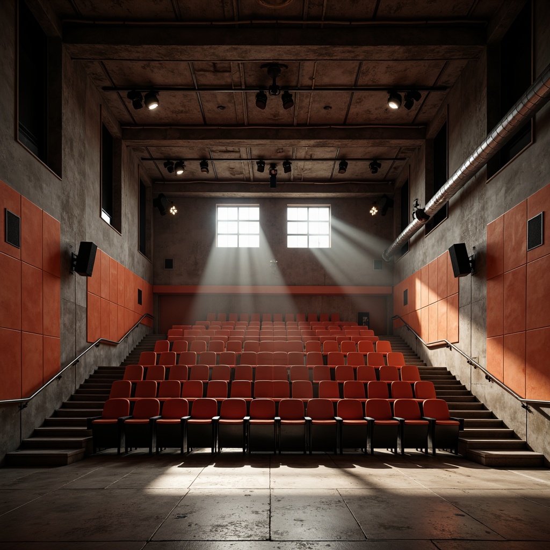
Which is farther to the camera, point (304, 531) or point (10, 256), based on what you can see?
point (10, 256)

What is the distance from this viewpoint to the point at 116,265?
11.2 meters

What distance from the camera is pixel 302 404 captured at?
7113 mm

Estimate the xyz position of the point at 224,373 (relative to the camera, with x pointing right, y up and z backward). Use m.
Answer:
(-0.87, -1.70, -8.73)

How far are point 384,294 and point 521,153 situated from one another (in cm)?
884

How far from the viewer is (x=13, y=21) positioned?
6855 millimetres

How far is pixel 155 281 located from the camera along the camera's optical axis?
51.0 ft

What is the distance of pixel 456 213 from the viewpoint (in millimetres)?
9711

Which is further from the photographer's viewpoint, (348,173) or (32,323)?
(348,173)

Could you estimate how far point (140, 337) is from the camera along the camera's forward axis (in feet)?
44.6

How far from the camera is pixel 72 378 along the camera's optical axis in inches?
337

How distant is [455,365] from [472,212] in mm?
2889

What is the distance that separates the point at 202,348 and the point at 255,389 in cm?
343

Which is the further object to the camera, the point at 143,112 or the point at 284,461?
the point at 143,112

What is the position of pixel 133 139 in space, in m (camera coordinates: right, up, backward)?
(-3.29, 3.14, -11.70)

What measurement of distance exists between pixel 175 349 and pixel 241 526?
7.58 metres

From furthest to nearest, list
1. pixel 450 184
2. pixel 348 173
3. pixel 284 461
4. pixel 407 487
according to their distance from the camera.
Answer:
1. pixel 348 173
2. pixel 450 184
3. pixel 284 461
4. pixel 407 487

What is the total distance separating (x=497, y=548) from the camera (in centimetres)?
331

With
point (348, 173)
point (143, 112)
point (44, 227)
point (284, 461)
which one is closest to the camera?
point (284, 461)

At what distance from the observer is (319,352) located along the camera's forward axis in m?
10.4

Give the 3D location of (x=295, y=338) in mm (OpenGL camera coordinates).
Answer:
(517, -1577, -12555)

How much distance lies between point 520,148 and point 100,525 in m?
7.41

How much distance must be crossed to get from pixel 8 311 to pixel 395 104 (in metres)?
7.67
